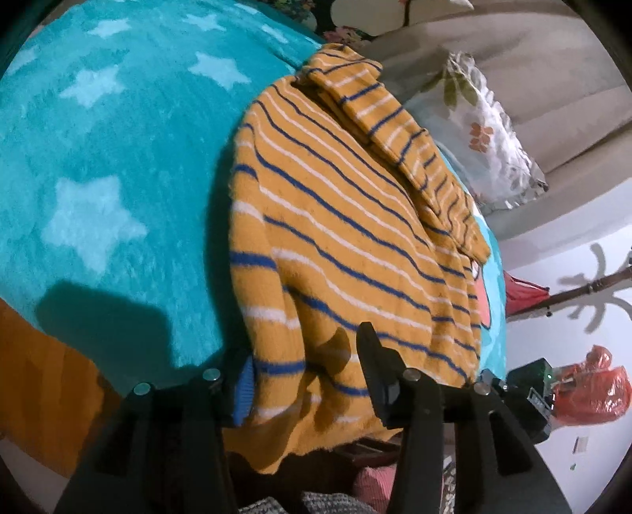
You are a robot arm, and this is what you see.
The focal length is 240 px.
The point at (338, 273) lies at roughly 14.6 centimetres from the camera.
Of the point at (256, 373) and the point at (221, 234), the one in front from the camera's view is the point at (256, 373).
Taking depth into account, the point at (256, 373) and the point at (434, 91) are 54.4 centimetres apart.
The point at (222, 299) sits 11.0 centimetres from the camera.
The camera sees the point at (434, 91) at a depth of 35.3 centimetres.
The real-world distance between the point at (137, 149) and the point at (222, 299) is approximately 9.6 centimetres.
